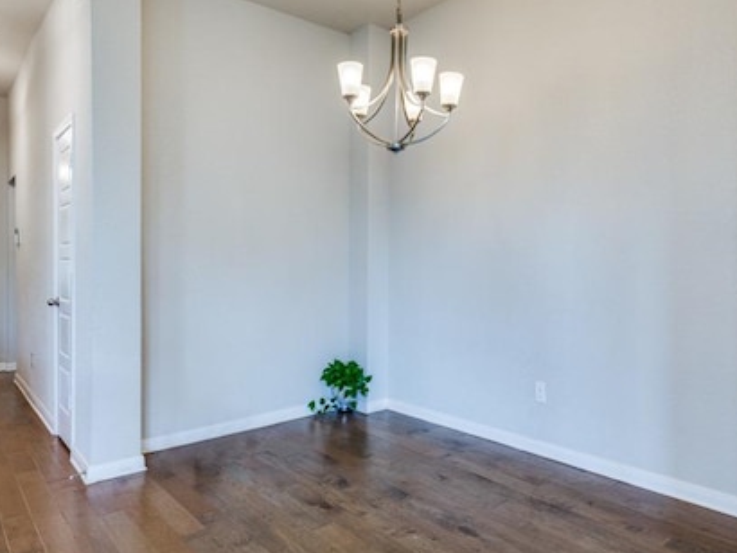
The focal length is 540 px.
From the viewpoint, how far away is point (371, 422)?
4276 mm

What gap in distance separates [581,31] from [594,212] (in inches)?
43.4

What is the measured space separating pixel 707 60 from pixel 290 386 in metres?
3.51

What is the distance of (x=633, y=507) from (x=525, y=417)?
0.93m

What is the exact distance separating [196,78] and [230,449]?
8.53ft

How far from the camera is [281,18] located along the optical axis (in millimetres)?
4312

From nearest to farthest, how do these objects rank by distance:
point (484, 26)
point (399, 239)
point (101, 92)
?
point (101, 92) < point (484, 26) < point (399, 239)

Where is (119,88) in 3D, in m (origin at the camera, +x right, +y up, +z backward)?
(-1.46, 1.11, -3.27)

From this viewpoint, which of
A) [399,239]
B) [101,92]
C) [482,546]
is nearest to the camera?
[482,546]

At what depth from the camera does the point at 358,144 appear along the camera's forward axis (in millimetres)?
4589

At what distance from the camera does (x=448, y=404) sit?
4139 millimetres

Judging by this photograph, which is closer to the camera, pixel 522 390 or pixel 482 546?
pixel 482 546

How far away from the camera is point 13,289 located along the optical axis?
21.6ft

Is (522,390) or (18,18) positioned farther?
(18,18)

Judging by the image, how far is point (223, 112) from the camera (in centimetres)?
402

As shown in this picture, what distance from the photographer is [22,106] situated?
544 centimetres

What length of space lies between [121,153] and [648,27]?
3083 mm

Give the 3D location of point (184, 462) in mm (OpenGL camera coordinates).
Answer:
(-1168, -1186, -3498)

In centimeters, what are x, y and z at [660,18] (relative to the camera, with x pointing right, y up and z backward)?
(158, 139, -287)

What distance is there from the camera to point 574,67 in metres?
3.27

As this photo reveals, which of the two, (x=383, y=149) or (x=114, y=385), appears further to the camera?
(x=383, y=149)

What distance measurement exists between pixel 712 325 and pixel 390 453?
2.06 metres

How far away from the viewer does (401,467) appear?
11.0 ft
